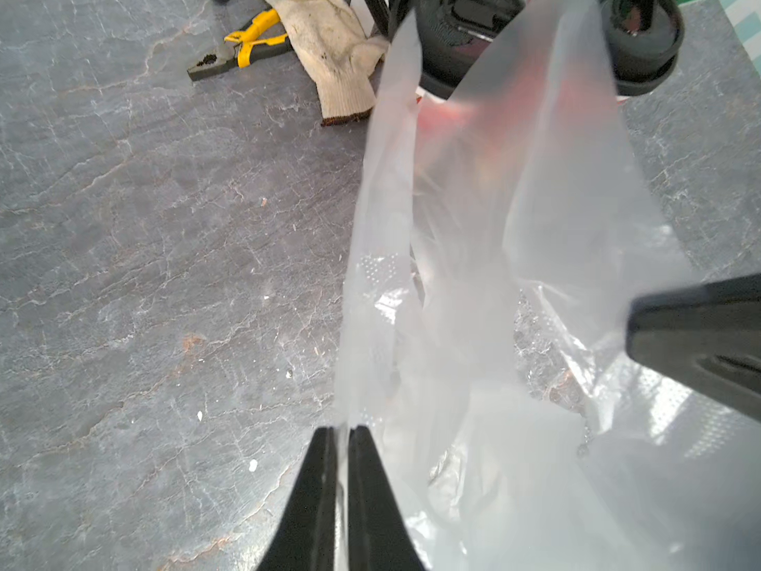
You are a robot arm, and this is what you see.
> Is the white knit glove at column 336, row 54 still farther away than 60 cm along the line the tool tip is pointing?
No
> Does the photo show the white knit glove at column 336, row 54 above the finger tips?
Yes
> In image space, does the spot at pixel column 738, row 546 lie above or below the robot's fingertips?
Below
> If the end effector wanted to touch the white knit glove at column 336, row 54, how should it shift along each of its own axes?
0.1 cm left, 9.6 cm up and 37.8 cm forward
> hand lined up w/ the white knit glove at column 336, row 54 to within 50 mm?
No
